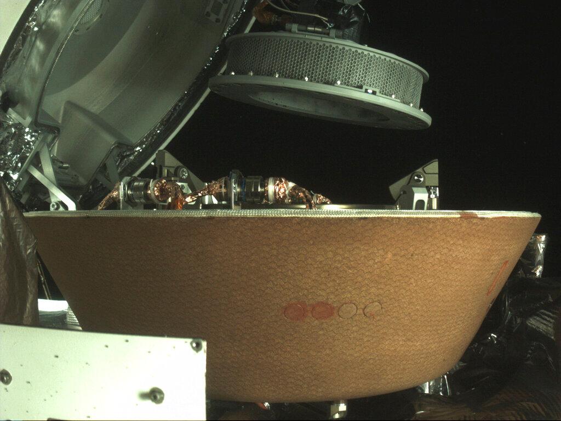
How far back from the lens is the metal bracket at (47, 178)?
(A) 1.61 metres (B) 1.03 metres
(A) 1.61 metres
